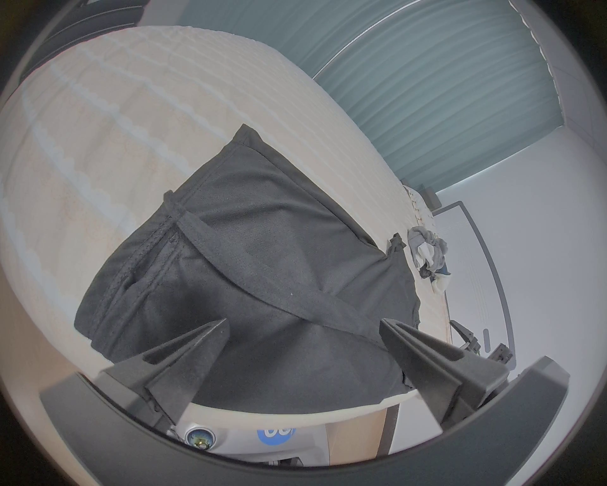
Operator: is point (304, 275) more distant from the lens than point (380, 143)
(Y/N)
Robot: N.
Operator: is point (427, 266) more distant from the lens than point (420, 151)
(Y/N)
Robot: N.
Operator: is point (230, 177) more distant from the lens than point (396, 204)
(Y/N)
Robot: N.
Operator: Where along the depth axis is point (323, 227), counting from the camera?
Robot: Approx. 24.1 centimetres.
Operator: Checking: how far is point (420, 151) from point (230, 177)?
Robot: Approx. 174.4 centimetres.
